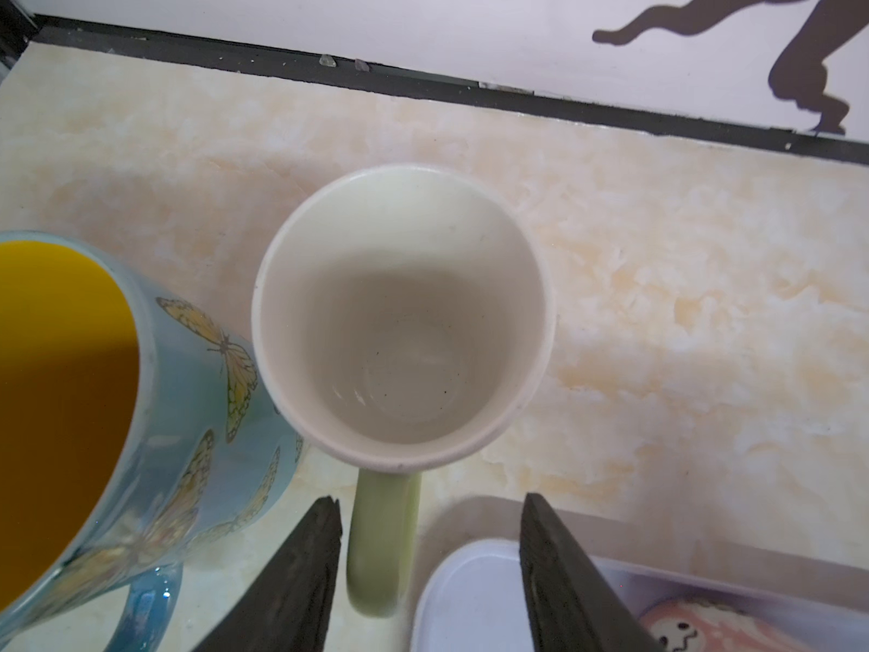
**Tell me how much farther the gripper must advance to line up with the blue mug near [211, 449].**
Still 0.8 centimetres.

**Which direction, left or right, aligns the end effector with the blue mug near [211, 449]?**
It's left for the blue mug near [211, 449].

